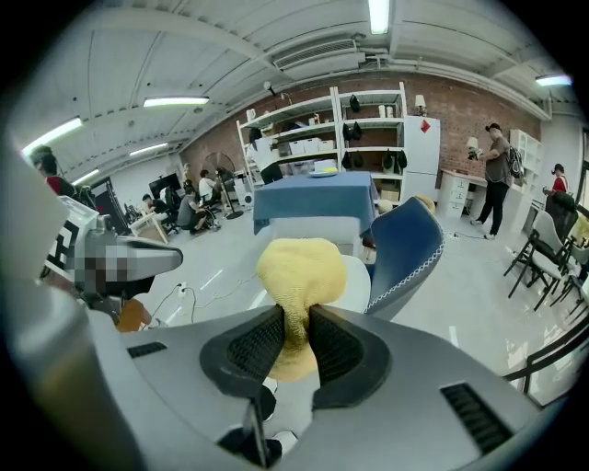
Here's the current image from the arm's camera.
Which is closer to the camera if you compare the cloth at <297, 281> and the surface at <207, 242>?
the cloth at <297, 281>
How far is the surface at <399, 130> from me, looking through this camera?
166.6 centimetres
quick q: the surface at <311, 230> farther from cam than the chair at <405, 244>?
yep
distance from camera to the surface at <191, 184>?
313.5 centimetres
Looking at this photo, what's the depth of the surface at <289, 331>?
9.8 centimetres
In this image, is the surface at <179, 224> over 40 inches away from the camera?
yep
